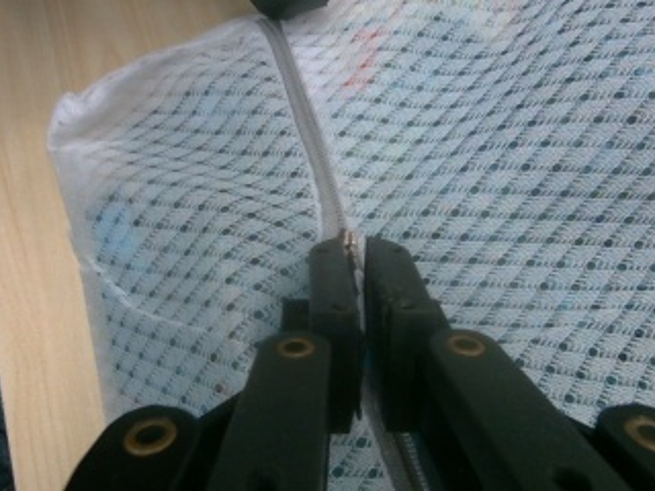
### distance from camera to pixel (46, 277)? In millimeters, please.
Around 149 millimeters.

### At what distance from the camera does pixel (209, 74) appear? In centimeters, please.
Around 14.8 centimeters.

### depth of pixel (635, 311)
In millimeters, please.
Around 122 millimeters.

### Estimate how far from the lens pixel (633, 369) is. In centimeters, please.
Around 11.9 centimeters.

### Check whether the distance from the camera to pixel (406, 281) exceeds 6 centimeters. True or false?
True.

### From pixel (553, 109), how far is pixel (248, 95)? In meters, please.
Around 0.096 meters.

